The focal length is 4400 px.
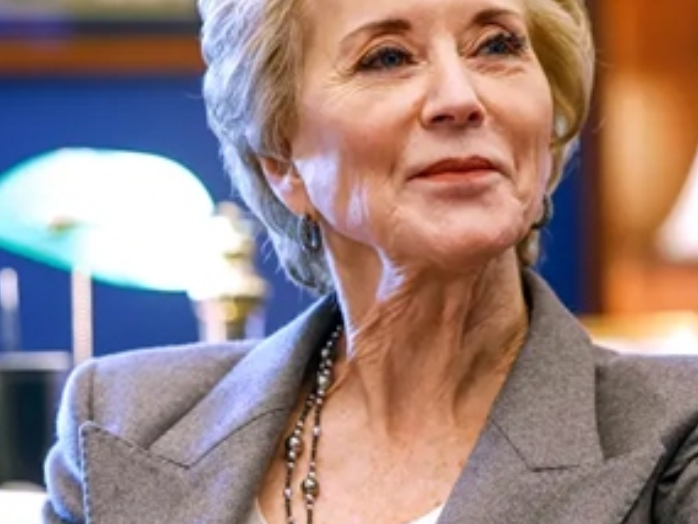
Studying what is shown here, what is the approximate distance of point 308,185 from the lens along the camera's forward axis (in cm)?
353

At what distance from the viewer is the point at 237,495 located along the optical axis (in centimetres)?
342

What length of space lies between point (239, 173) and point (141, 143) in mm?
3290

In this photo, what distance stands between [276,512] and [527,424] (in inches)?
10.6

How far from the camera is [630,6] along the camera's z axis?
748cm

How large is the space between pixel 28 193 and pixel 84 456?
1150mm

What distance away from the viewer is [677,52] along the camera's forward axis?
24.8 ft

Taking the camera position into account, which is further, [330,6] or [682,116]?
[682,116]

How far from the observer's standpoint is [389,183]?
3.38 meters

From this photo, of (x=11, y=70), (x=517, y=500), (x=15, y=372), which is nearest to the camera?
(x=517, y=500)

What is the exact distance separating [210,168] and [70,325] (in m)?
0.37

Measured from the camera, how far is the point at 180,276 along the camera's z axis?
15.2 feet

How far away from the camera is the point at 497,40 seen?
342cm

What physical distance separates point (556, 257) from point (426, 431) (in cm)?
417

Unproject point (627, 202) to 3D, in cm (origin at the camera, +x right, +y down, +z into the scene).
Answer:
(48, -10, 752)

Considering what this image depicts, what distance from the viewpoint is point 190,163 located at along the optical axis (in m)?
7.05

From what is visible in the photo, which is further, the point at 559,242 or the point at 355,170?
the point at 559,242

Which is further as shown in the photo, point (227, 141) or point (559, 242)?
point (559, 242)

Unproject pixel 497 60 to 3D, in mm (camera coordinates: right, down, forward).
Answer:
(115, -156, 3411)

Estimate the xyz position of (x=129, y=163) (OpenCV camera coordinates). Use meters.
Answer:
(-0.23, -0.10, 4.66)

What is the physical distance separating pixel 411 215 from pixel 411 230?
0.01 m

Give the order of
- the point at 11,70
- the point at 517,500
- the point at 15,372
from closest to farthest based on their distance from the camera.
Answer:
the point at 517,500 → the point at 15,372 → the point at 11,70

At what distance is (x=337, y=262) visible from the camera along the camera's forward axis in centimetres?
358
